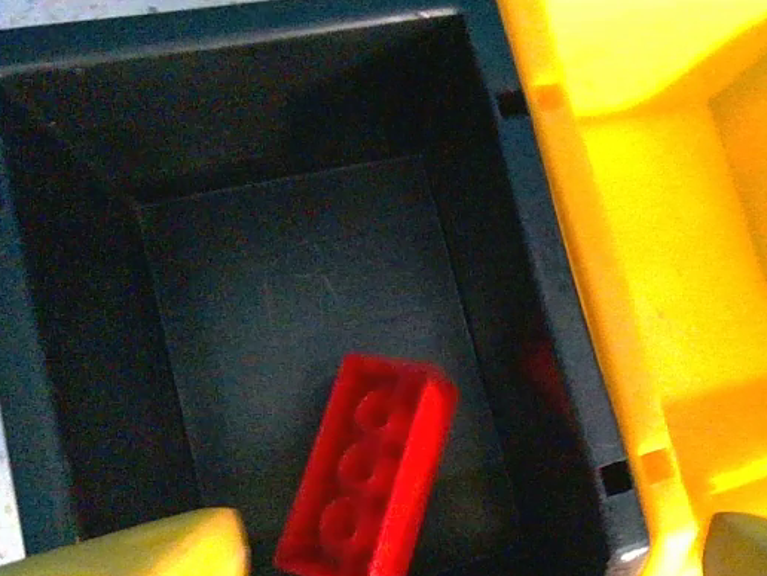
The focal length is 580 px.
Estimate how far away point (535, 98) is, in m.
0.137
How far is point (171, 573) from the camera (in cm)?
7.3
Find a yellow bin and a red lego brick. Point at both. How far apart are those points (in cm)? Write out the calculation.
Yellow bin: pixel (738, 122), depth ≈ 22.0 cm
Red lego brick: pixel (348, 539), depth ≈ 15.4 cm
Gap across the image ≈ 19.2 cm
Depth gap = 22.0 - 15.4 = 6.6 cm
Straight-line distance = √(gap across the image² + depth gap²) = √(19.2² + 6.6²) = 20.3 cm
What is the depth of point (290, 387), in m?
0.191
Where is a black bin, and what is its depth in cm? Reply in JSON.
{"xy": [246, 195], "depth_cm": 19.6}
